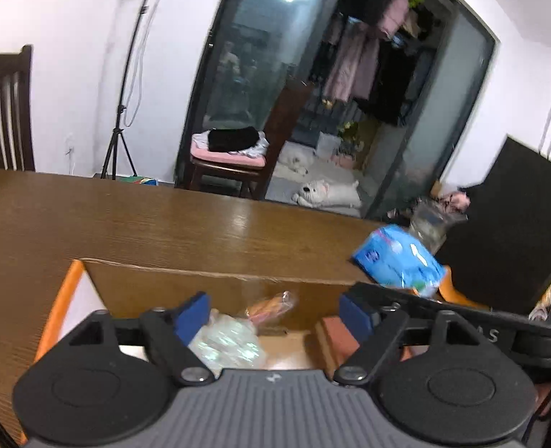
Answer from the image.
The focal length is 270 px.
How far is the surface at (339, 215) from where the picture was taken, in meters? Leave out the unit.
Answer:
0.52
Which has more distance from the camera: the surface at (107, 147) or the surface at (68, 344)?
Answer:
surface at (107, 147)
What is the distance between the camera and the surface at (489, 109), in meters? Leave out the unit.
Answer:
1.80
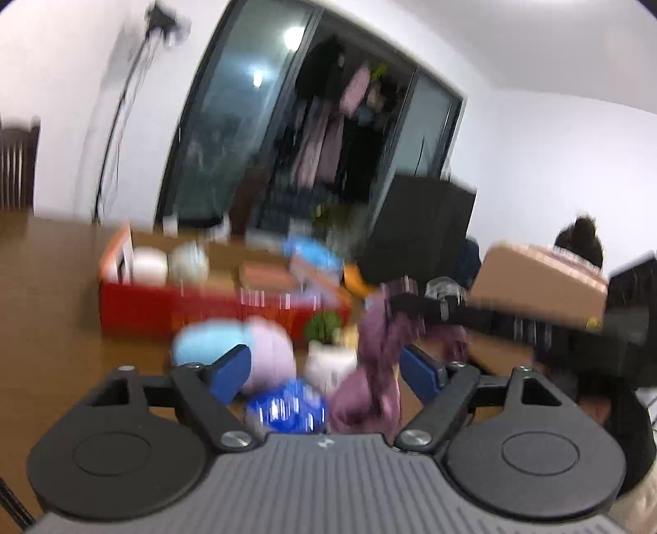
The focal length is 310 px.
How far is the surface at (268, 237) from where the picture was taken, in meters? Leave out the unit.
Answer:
3.77
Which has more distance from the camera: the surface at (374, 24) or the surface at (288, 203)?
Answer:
surface at (288, 203)
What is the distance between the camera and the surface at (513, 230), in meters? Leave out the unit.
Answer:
2.36
